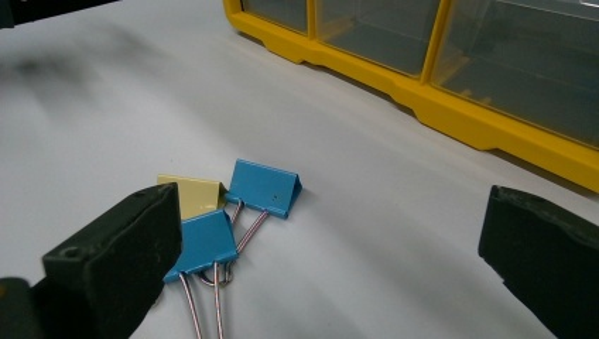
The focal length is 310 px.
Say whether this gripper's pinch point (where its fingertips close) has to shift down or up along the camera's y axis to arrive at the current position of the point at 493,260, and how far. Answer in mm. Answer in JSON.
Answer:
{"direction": "down", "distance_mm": 17}

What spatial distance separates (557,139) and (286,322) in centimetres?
19.0

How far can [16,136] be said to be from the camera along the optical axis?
0.264 metres

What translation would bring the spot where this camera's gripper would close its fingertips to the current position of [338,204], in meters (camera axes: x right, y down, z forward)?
(0.015, 0.015, 0.078)

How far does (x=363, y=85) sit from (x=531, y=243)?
0.760 feet

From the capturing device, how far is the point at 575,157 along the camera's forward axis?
0.573 feet

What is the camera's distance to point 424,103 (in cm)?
22.7

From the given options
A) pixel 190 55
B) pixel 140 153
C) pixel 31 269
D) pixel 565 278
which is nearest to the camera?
pixel 565 278

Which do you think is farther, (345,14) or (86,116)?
(86,116)

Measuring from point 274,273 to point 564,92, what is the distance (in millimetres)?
190

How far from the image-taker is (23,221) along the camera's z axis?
199 mm

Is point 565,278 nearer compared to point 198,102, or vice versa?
point 565,278

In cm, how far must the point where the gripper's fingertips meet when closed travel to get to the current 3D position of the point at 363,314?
7.3

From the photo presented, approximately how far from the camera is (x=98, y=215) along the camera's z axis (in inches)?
7.72

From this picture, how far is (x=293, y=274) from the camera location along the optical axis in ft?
0.530

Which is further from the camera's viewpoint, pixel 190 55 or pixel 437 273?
pixel 190 55

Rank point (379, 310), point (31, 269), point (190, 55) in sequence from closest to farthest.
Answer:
point (379, 310) < point (31, 269) < point (190, 55)

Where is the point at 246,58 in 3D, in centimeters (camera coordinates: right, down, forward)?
(-5.7, -12.1, 33.4)

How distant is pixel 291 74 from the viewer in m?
0.303

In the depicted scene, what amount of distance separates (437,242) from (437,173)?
0.053 meters

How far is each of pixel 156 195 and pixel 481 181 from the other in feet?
0.627

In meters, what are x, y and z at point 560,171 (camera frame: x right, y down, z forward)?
(0.157, 0.001, 0.184)

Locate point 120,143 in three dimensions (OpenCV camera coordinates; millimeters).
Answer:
(-145, -21, 248)

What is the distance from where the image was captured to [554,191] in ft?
0.608

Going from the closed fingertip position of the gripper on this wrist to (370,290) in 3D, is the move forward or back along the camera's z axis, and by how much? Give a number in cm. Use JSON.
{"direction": "forward", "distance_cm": 4.0}

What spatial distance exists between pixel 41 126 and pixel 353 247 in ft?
0.954

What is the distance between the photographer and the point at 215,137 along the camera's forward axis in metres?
0.244
